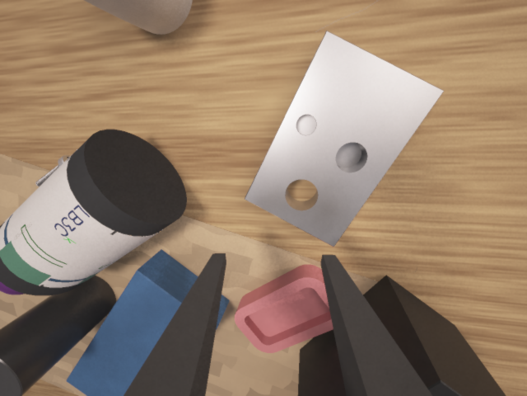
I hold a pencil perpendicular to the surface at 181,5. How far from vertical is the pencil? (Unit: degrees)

86°

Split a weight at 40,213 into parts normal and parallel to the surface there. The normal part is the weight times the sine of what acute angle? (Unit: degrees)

70°

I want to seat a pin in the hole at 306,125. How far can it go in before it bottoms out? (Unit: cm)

0.5 cm

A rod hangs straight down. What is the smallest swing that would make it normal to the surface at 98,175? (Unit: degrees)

90°

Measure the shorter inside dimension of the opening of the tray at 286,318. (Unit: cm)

3.1 cm

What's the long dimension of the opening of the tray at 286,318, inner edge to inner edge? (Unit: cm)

6.3 cm

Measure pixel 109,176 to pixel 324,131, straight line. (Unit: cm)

11.3 cm

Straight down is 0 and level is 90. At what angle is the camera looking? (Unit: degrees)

20°

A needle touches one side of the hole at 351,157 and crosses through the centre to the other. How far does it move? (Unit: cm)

1.7 cm

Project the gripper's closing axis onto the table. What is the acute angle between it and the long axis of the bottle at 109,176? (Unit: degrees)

35°

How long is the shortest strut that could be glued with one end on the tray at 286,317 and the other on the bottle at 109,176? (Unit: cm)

8.2 cm

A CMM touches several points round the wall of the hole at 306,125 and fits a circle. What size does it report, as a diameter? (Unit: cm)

1.1 cm

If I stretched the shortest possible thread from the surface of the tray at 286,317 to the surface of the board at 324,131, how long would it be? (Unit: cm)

2.7 cm

